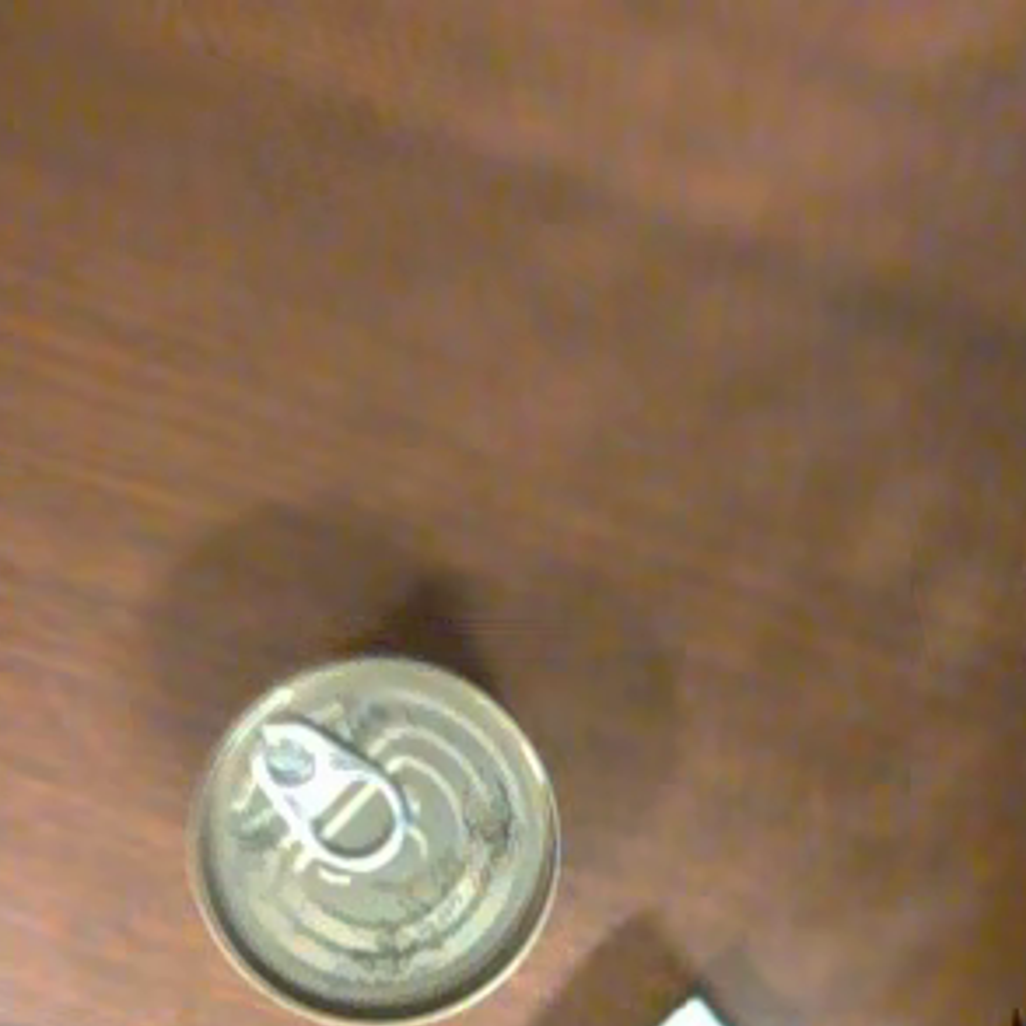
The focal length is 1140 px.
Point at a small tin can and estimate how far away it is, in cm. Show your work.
Pixel: (372, 817)
Edges: (190, 843), (558, 843)
Apparent span = 558 − 190 = 368 px
Physical span ≈ 7.7 cm
Depth = focal length × physical span ÷ apparent span = 1140 × 7.7 ÷ 368 = 23.9 cm
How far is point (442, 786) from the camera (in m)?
0.24
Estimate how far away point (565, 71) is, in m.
0.27
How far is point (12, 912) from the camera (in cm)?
26.8
